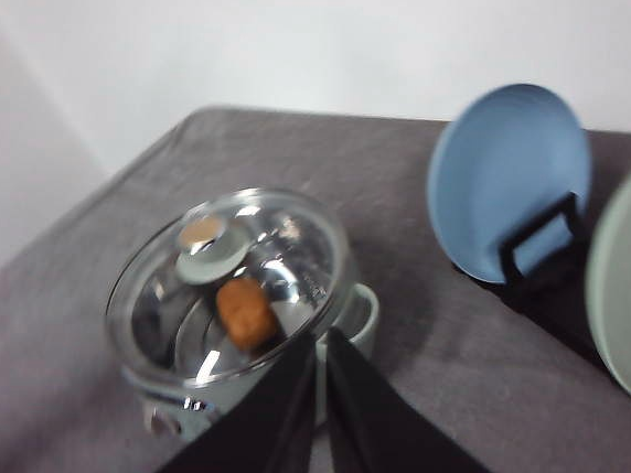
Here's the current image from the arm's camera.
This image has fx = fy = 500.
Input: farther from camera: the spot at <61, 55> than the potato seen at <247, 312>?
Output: Yes.
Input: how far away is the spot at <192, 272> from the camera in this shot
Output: 44.6 centimetres.
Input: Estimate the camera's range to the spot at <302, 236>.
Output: 53.1 centimetres.
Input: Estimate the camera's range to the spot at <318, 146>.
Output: 85.3 centimetres.
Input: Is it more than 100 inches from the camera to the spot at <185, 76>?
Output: No.
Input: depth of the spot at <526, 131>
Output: 51.1 centimetres.
